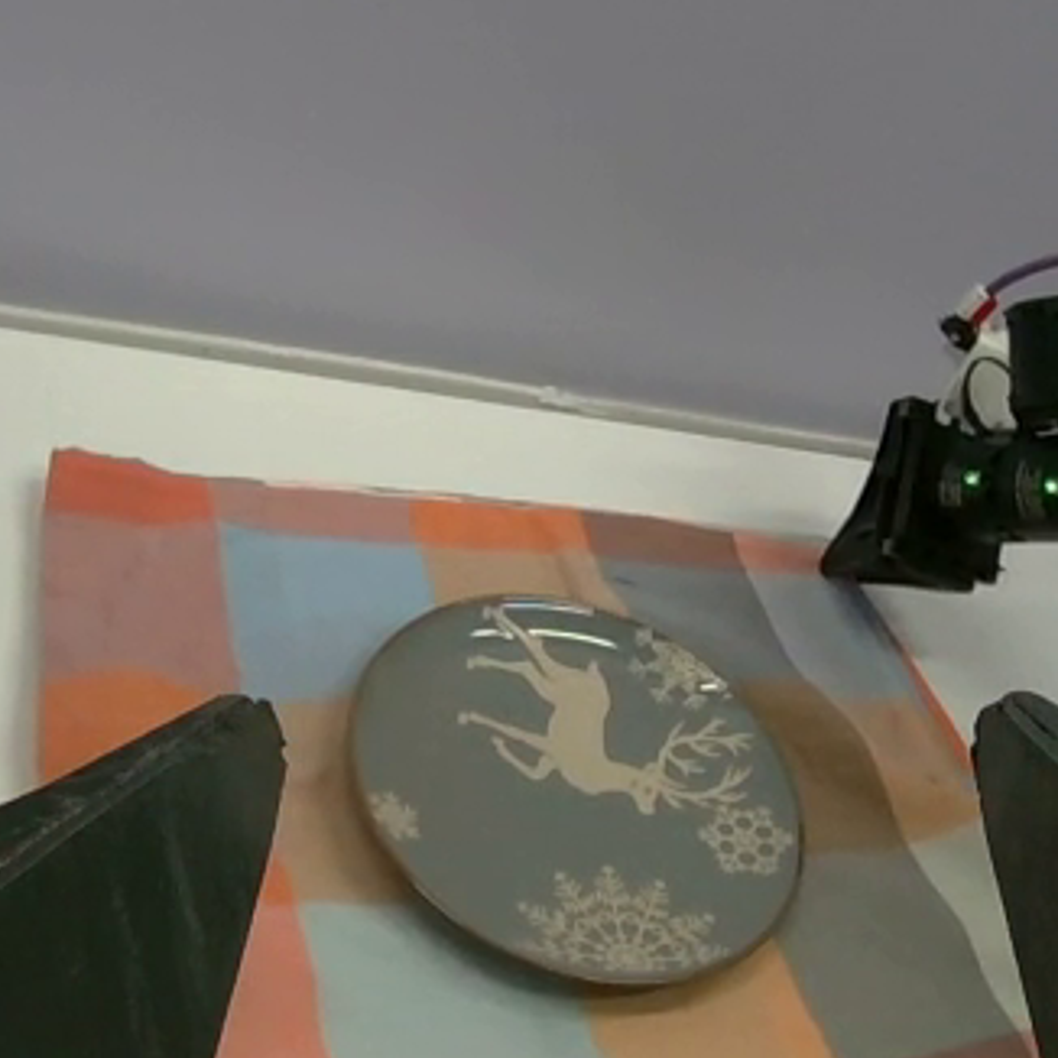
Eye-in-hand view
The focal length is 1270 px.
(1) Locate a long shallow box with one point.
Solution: no long shallow box visible
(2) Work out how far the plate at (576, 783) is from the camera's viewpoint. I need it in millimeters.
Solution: 573
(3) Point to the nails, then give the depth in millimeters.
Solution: no nails in this image
